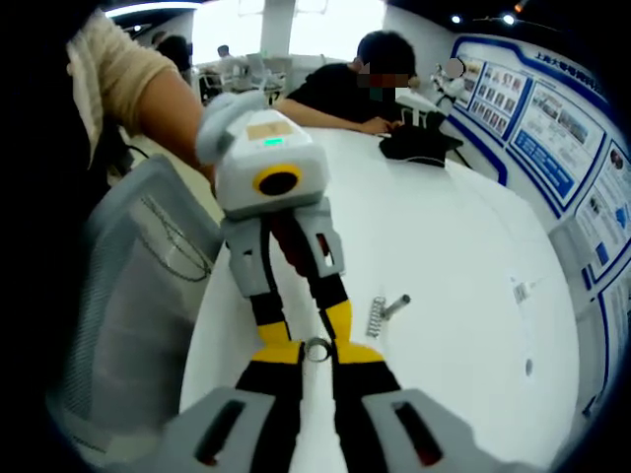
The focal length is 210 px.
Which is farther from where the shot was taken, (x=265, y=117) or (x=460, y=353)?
(x=460, y=353)

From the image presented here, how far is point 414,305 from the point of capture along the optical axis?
0.865ft

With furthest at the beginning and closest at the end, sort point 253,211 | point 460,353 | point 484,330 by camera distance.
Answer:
point 484,330 → point 460,353 → point 253,211

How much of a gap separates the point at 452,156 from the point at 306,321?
3456mm

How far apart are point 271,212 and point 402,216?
0.959 feet

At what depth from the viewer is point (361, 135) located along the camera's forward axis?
1.898ft

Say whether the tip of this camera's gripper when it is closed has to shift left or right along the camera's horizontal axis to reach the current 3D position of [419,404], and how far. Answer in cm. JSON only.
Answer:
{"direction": "right", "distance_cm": 2.7}

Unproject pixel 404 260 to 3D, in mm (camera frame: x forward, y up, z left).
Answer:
(308, -27, -136)

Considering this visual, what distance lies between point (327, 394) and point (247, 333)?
4.57 inches

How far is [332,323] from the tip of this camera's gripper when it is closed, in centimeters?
2.3

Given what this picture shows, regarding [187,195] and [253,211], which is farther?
[187,195]

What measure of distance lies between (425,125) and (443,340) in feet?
7.476

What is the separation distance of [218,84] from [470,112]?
14.104 ft

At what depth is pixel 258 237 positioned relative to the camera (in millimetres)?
149

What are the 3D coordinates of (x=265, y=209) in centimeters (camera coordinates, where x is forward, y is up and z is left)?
(14.7, 2.5, 3.9)

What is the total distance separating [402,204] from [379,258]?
6.13 inches

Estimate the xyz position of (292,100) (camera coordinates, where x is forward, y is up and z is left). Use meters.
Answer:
(0.546, 0.461, 0.085)

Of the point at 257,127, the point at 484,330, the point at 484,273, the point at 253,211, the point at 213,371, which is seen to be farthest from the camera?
the point at 484,273

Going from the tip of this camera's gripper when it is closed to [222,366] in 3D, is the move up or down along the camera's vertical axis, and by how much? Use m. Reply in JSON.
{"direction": "down", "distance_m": 0.077}

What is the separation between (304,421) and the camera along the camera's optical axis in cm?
16.3

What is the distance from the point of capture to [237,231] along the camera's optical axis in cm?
14.8

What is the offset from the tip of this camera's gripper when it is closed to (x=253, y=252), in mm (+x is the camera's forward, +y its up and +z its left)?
(21, 55, 51)

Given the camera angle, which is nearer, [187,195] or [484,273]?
[187,195]

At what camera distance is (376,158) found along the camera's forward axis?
1.631 feet

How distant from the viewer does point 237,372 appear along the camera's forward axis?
7.35 inches

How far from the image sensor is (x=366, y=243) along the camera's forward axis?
318 mm

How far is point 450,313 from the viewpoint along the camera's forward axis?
25.9 centimetres
